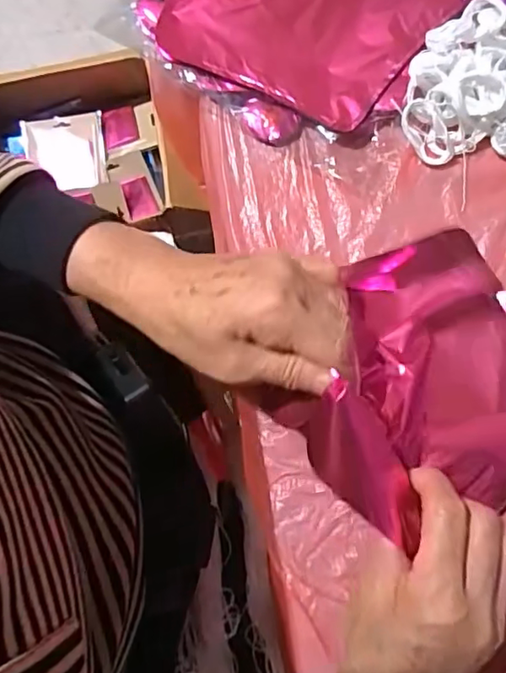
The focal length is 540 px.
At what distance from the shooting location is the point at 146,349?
571 millimetres

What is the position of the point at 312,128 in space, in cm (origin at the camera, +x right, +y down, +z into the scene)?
(4.7, -16.5, 39.4)

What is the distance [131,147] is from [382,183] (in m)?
0.627

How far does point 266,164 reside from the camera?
0.402 metres

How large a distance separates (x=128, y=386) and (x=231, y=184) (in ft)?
0.559

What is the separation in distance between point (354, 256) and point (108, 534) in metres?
0.233

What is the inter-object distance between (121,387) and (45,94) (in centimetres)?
66.3

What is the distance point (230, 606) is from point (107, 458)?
0.188 meters

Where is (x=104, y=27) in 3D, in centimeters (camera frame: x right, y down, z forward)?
(-11.5, -24.1, 39.5)

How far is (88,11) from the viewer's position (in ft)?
3.785

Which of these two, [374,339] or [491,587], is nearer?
[491,587]

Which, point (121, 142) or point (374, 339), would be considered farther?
point (121, 142)

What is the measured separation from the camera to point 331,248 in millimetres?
393

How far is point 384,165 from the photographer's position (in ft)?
1.271

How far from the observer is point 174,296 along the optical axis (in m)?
0.309

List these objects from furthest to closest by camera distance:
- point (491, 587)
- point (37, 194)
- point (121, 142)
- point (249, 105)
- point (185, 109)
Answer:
point (121, 142) > point (185, 109) > point (249, 105) > point (37, 194) > point (491, 587)

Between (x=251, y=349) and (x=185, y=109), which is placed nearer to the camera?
(x=251, y=349)

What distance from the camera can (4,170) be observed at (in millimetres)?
334

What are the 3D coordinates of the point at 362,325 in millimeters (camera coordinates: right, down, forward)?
(80, -11, 381)

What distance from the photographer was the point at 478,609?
0.931ft

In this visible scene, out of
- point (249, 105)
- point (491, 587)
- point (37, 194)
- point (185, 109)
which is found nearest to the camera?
point (491, 587)

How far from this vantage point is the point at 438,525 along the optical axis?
11.57 inches

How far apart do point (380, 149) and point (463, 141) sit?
66mm
